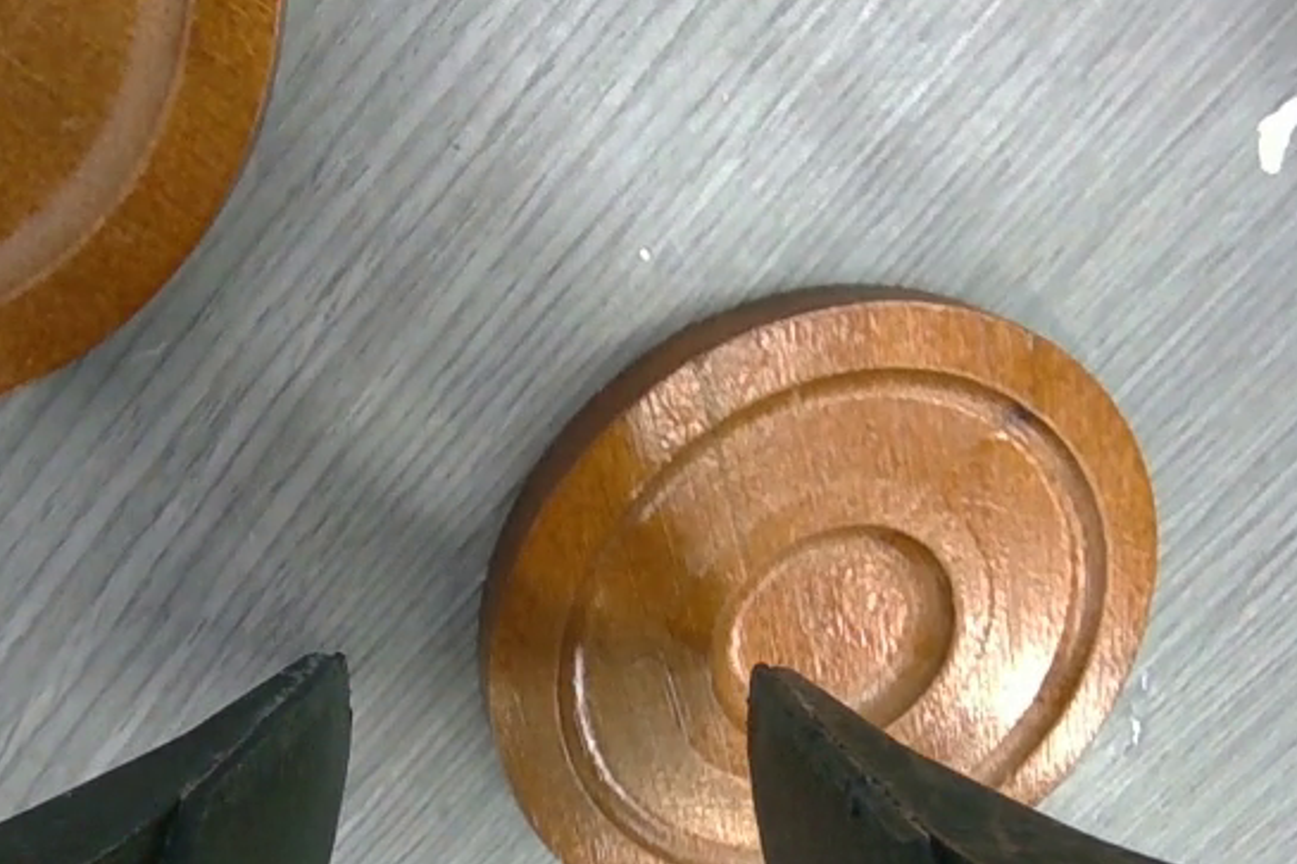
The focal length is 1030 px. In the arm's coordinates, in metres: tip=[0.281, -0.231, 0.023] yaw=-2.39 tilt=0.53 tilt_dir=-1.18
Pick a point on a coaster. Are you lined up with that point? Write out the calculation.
Coaster: pixel (838, 501)
Spot straight below the gripper: (539, 668)
Offset right in the image ~ 0.045 m
Offset up in the image ~ 0.023 m
Image right, in the arm's axes = (cos(yaw), sin(yaw)) = (cos(-2.39), sin(-2.39)) = (-0.731, -0.683)
Image up, in the arm's axes = (-sin(yaw), cos(yaw)) = (0.683, -0.731)
Move = offset right * image right + offset up * image up = 0.045 * (-0.731, -0.683) + 0.023 * (0.683, -0.731) = (-0.017, -0.048) m
New position = tip + move = (0.281, -0.231) + (-0.017, -0.048) = (0.264, -0.279) m
Length of the move = sqrt((-0.017)**2 + (-0.048)**2) = 0.051 m
Lined up (within 0.02 m)? 0.051 >= 0.02, so no
